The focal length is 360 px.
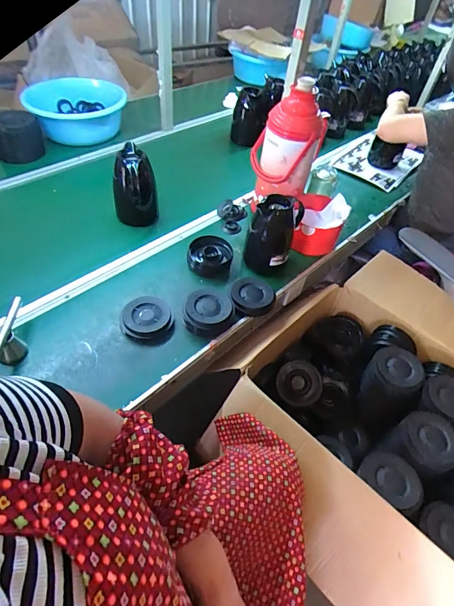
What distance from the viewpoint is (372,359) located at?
0.937 metres

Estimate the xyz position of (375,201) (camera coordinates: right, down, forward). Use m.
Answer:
(0.556, -0.377, 1.356)

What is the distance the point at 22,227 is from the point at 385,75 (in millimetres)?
1838

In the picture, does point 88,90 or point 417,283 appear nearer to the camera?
point 417,283

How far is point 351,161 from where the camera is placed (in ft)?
4.860

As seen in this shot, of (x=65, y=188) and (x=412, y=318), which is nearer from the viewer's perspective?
(x=412, y=318)

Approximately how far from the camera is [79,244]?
127.5cm

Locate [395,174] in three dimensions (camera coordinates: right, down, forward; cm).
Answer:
(67.0, -51.0, 144.3)

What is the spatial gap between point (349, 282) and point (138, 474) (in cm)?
86.1

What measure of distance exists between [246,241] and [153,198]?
35.1cm

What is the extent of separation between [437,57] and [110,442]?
236.9cm

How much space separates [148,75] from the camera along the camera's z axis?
73.11 inches

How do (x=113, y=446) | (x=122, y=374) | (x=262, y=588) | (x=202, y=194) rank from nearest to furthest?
(x=113, y=446), (x=262, y=588), (x=122, y=374), (x=202, y=194)

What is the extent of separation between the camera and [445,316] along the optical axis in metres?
1.016

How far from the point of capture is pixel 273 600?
1.832ft

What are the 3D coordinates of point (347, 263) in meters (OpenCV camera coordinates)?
(0.531, -0.176, 1.599)

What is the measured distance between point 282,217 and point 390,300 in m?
0.402

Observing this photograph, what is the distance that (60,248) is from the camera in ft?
4.192

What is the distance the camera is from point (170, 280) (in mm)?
986

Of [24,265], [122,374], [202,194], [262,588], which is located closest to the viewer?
[262,588]

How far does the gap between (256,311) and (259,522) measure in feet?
1.514

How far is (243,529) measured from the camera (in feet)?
1.850
